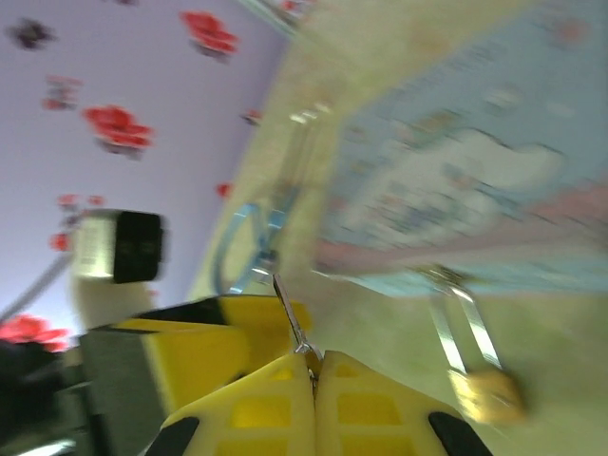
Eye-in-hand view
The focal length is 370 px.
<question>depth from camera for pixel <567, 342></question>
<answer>181 mm</answer>
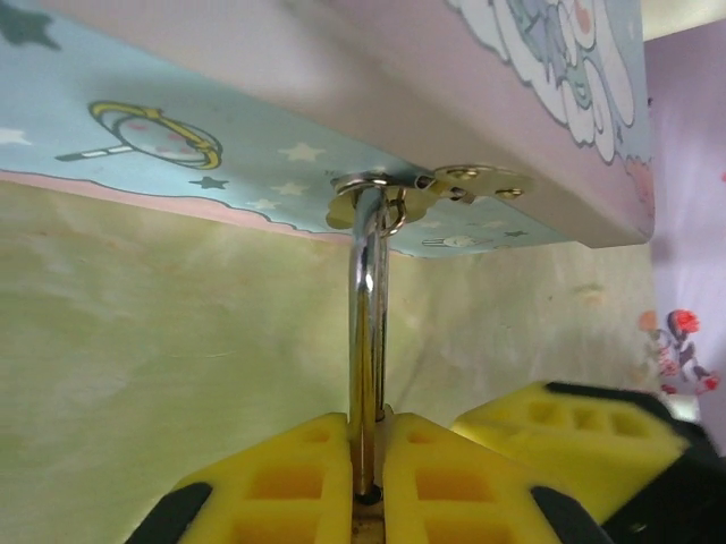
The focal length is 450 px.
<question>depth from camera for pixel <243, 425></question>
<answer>107 mm</answer>
